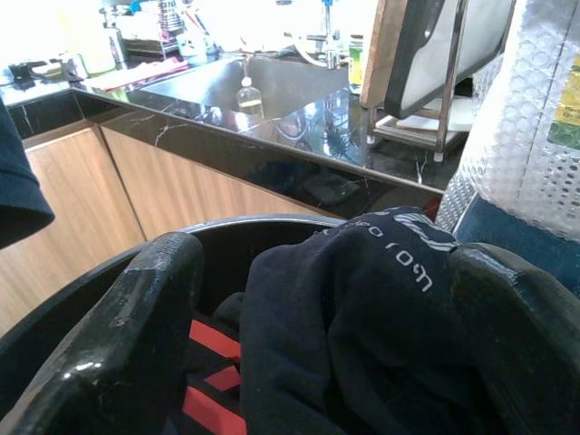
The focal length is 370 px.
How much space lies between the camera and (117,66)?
1338mm

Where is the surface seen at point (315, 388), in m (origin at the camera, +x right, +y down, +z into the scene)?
(0.009, 0.071, 0.151)

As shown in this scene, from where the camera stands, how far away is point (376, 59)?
451mm

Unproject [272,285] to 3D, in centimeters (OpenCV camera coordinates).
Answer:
(-1.1, 3.4, 18.4)

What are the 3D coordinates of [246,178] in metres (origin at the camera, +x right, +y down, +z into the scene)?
(-0.096, -0.076, 0.739)

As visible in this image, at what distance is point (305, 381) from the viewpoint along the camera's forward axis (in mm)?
154

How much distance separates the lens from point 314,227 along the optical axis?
0.258 metres

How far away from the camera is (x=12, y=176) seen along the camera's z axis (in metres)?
0.226

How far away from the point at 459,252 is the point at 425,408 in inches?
3.15

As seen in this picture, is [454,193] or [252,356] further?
[454,193]

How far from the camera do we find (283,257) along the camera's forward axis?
189mm

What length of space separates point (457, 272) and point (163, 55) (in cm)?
147.1

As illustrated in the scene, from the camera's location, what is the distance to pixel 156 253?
0.082 meters

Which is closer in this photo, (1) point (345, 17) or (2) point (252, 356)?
(2) point (252, 356)

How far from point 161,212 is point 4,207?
93.7 cm

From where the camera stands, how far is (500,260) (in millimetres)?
83

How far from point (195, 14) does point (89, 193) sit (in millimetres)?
731

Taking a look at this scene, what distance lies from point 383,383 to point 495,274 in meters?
0.087

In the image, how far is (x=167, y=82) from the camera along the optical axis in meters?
1.091

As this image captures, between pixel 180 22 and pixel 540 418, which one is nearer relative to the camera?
pixel 540 418

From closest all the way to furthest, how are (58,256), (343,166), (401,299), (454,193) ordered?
(401,299)
(454,193)
(343,166)
(58,256)

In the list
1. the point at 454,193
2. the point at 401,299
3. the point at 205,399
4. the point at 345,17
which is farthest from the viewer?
the point at 345,17
